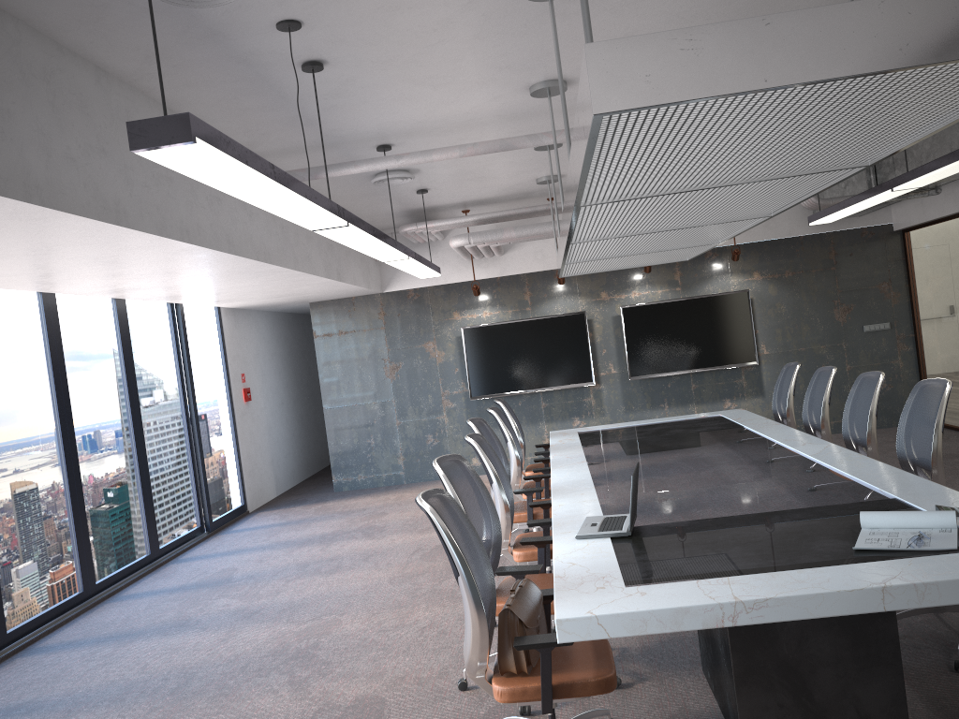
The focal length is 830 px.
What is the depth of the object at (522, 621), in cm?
327.3
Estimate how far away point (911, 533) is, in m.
3.220
